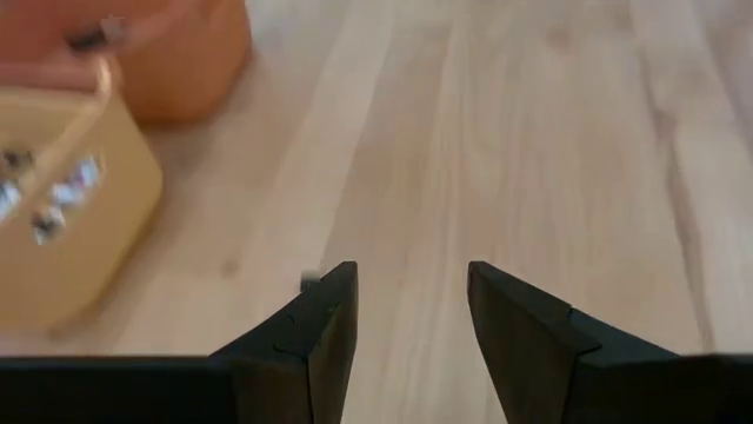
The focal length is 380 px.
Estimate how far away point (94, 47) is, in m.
0.344
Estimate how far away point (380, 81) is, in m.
0.291
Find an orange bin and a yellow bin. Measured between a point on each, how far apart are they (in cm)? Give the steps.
Orange bin: pixel (184, 47), depth ≈ 23.9 cm
Yellow bin: pixel (79, 169), depth ≈ 18.3 cm
Difference in the image plane ≈ 8.6 cm
Depth difference = 23.9 - 18.3 = 5.6 cm
Straight-line distance = √(difference in the image plane² + depth difference²) = √(8.6² + 5.6²) = 10.3 cm
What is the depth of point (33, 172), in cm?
16.3
